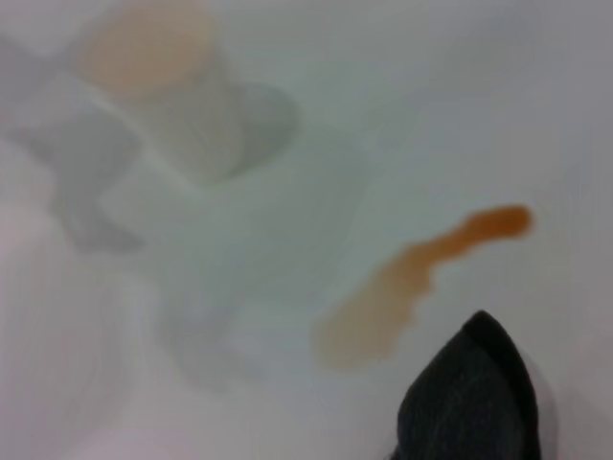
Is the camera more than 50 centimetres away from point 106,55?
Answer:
no
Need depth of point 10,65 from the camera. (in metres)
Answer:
0.463 metres
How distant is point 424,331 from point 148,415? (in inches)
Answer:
5.5 inches
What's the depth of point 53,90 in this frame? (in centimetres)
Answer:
43.5 centimetres
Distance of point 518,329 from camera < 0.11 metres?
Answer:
no
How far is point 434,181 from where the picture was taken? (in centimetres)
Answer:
32.3 centimetres
